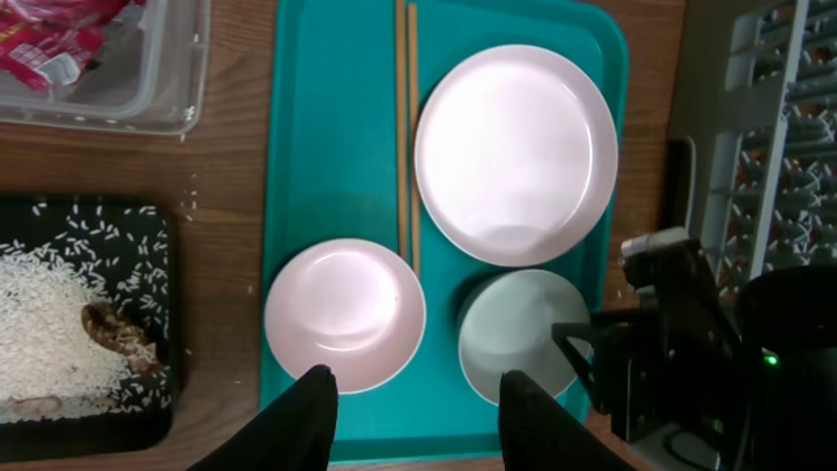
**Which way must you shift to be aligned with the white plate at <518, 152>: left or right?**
right

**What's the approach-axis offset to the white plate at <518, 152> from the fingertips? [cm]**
30.2 cm

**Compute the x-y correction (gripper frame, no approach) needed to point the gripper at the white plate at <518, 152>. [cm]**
right by 8.7 cm, down by 2.7 cm

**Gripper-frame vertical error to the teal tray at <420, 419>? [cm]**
down by 24.9 cm

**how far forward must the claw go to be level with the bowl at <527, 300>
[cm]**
24.5 cm

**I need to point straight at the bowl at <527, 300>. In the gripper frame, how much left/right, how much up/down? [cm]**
right by 9.6 cm, down by 14.5 cm

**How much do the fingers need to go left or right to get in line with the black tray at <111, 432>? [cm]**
left by 24.3 cm

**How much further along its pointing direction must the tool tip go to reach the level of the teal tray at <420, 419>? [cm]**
20.5 cm

